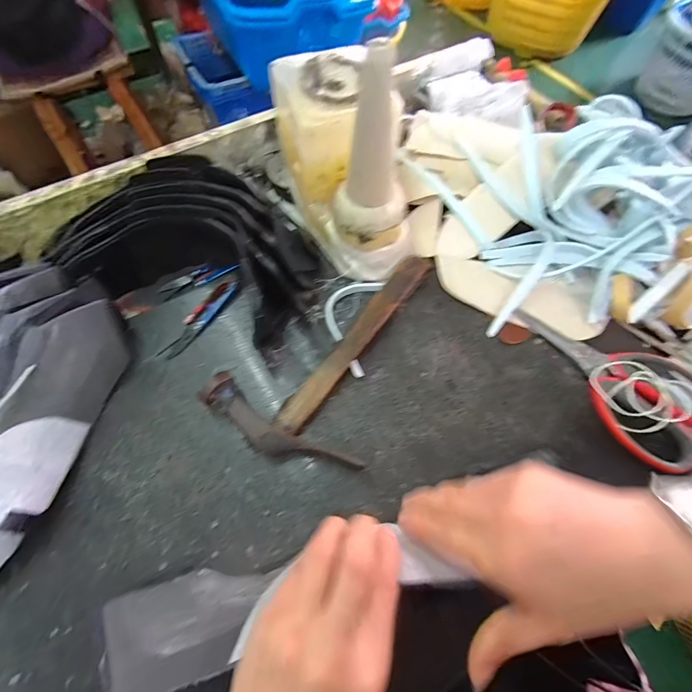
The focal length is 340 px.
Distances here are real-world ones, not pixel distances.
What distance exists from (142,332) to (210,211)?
14.7cm

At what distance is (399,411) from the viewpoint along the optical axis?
31.6 centimetres

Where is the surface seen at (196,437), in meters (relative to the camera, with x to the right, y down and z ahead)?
(-0.131, 0.081, 0.302)

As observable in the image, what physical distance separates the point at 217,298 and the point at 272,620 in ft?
0.917

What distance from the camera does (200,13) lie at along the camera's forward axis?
1.046 meters

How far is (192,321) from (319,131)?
214mm

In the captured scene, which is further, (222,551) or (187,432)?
(187,432)

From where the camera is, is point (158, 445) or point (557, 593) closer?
point (557, 593)

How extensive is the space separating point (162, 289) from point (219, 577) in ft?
0.962

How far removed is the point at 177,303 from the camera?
377mm

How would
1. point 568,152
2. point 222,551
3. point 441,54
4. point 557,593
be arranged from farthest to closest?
point 441,54 → point 568,152 → point 222,551 → point 557,593

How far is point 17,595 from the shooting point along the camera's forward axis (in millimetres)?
252

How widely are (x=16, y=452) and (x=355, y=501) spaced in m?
0.256

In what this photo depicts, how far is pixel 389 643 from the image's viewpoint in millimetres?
168

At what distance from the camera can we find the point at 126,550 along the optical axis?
0.869 feet

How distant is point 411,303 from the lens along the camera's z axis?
363mm

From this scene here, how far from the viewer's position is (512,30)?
1.686 metres

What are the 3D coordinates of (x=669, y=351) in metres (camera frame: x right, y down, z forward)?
(0.344, 0.006, 0.366)

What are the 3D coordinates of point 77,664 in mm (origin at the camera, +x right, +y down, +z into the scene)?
(-185, 220, 238)

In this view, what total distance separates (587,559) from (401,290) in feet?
0.790

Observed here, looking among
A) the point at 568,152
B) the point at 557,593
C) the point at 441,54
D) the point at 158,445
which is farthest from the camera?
the point at 441,54

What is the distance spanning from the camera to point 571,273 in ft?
1.215

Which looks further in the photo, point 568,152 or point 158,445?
point 568,152
